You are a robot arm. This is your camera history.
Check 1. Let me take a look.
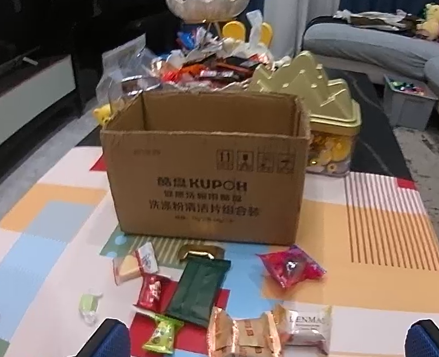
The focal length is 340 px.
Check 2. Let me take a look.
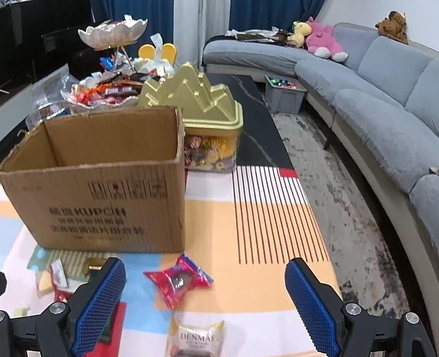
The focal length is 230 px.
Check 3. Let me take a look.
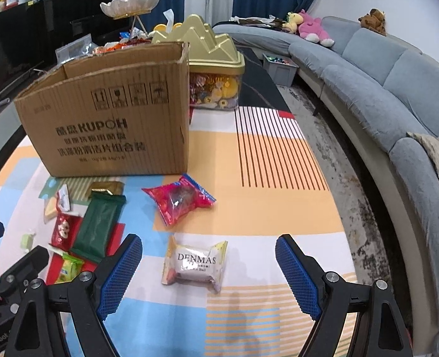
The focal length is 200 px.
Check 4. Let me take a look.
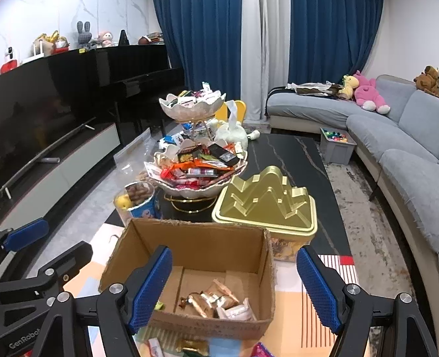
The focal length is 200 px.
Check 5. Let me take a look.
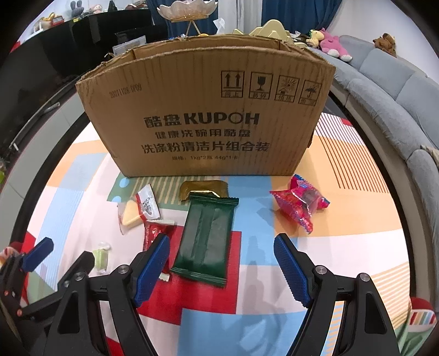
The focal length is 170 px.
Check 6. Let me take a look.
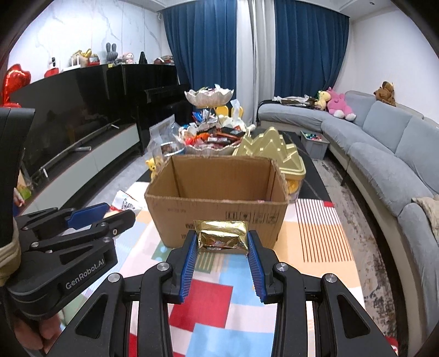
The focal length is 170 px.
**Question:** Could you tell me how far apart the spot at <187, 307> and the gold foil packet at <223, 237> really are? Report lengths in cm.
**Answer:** ~22.4 centimetres

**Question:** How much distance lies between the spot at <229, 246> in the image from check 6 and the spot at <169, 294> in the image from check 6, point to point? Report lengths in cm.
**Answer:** ~5.6 centimetres

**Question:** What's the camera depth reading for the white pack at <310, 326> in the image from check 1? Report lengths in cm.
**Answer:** ~28.8 centimetres

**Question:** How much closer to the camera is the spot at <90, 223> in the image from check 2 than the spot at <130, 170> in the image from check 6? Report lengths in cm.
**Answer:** 125.5 centimetres

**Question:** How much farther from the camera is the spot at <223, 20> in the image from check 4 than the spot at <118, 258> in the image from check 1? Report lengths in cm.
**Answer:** 148.1 centimetres

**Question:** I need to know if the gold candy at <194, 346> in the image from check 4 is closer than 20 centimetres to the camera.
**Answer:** nope

